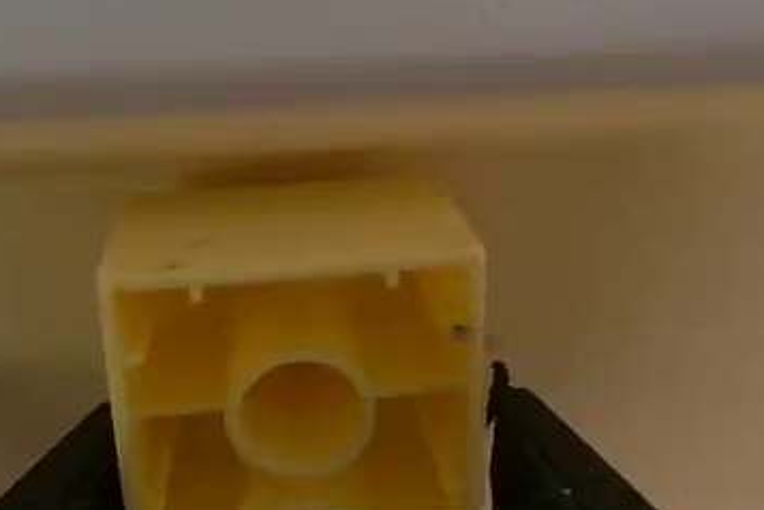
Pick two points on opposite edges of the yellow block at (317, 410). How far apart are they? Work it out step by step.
Actual size ≈ 3.2 cm
Opposite edges: (114, 413), (484, 408)
Apparent size = √((484 - 114)² + (413 - 408)²) = 370 px
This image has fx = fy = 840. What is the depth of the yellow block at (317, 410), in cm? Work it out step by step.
Distance = focal length · actual size / apparent size = 840 · 3.2 / 370 = 7.3 cm
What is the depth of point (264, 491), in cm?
7.4
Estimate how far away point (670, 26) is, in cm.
9.4
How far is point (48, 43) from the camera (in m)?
0.089
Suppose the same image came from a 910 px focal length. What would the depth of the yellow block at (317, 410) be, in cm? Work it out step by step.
Distance = focal length · actual size / apparent size = 910 · 3.2 / 370 = 7.9 cm
